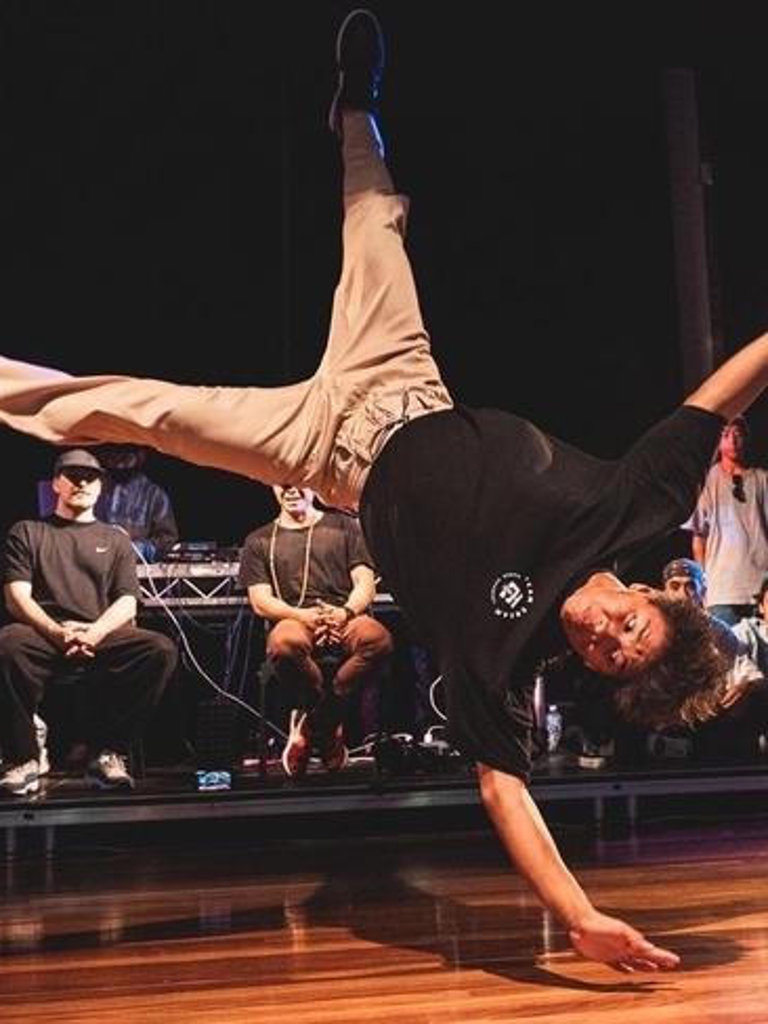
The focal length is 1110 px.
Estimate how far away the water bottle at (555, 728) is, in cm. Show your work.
Edges: (554, 703), (554, 754)
Actual size ~ 26.4 cm
Size in the image = 754 - 703 = 51 px
Distance from the camera = focal length * actual size / size in the image = 1110 * 26.4 / 51 = 574.6 cm
